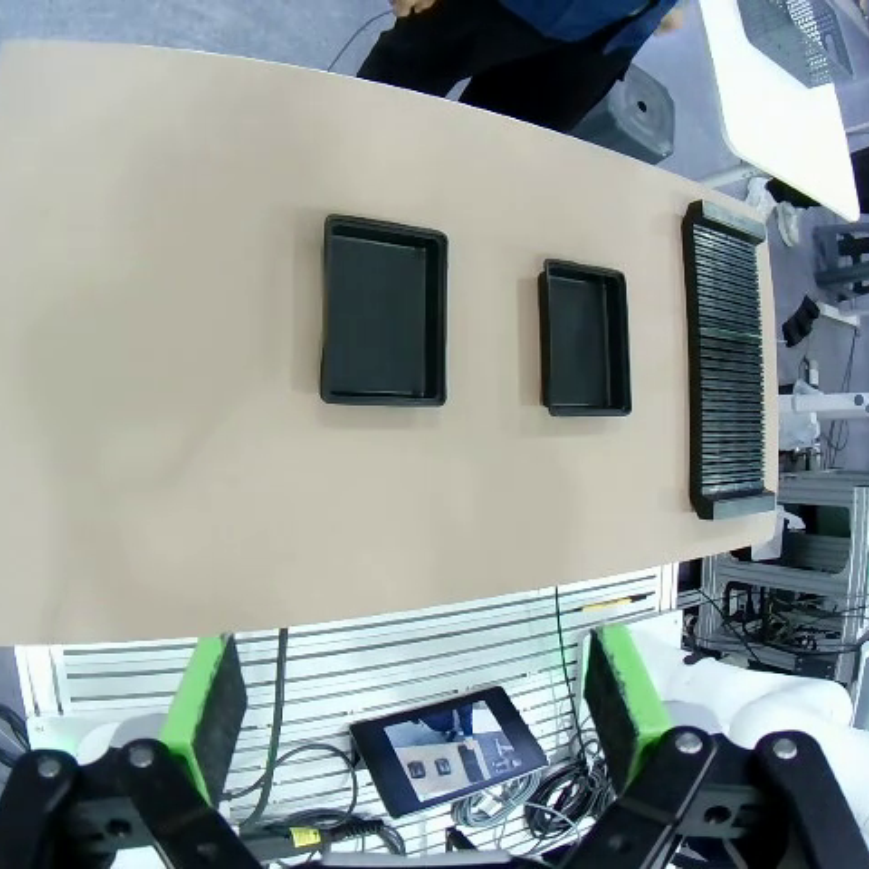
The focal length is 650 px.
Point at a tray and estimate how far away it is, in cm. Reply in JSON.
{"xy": [384, 339], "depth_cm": 68.0}
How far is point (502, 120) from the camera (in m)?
0.751
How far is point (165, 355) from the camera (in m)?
0.575
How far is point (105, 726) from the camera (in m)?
0.659
